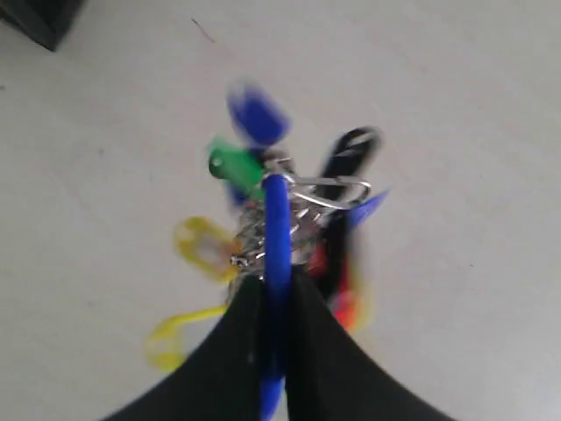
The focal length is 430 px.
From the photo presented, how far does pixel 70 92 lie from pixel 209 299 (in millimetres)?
185

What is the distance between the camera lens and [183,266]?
0.334 meters

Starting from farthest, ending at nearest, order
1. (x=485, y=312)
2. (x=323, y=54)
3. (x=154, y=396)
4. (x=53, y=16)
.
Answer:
(x=485, y=312), (x=323, y=54), (x=53, y=16), (x=154, y=396)

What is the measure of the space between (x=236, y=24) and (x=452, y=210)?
0.791 ft

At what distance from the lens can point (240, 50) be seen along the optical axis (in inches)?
13.39

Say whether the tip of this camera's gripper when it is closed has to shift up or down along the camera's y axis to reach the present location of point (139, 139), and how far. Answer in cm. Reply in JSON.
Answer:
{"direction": "up", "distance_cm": 7.2}

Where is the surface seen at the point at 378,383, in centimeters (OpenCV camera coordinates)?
(1.6, 3.1, 7.0)

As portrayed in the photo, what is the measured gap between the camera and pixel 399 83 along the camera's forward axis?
36.9cm

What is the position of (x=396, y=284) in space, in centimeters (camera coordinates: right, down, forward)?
(10.1, 7.9, 37.2)

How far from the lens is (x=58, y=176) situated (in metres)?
0.315

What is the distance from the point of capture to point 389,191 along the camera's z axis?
1.212 ft

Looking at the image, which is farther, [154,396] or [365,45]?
[365,45]

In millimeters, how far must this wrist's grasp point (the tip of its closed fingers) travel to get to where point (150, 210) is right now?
231

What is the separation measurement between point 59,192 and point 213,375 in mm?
288

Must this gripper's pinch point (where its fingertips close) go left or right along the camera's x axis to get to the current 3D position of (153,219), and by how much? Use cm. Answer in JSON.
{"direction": "left", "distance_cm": 9.5}

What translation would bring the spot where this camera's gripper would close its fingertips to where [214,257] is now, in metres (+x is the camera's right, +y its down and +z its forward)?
(-0.050, 0.019, 0.219)

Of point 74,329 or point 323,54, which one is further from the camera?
point 323,54

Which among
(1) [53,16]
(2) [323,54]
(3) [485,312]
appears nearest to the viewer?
(1) [53,16]

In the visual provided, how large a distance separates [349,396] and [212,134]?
289 millimetres

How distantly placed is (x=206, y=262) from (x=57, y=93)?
0.164 metres

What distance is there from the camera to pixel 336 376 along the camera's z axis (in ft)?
0.235

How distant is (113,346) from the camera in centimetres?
32.5

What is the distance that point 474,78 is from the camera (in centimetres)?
38.3

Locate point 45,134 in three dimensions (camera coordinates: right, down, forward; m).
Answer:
(-0.168, -0.042, 0.312)

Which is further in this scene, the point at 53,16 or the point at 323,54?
the point at 323,54

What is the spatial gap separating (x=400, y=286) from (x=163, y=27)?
0.284m

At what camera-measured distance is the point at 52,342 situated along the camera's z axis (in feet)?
1.037
